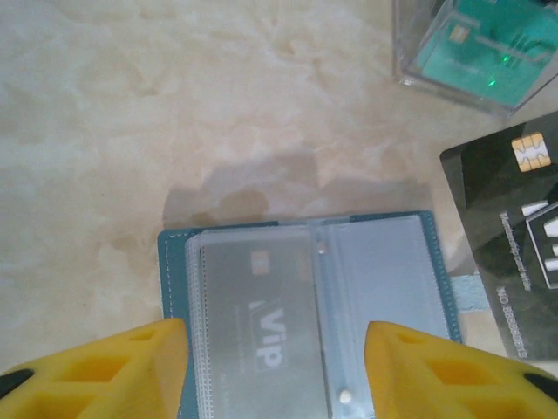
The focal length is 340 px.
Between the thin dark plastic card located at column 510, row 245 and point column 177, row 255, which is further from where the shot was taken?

point column 177, row 255

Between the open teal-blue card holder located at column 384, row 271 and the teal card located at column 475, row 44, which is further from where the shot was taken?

teal card

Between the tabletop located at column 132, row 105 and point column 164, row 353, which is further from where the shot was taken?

tabletop located at column 132, row 105

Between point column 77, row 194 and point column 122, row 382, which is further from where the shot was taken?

point column 77, row 194

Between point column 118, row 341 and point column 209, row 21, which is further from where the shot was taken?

point column 209, row 21

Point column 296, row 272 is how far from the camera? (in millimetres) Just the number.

164

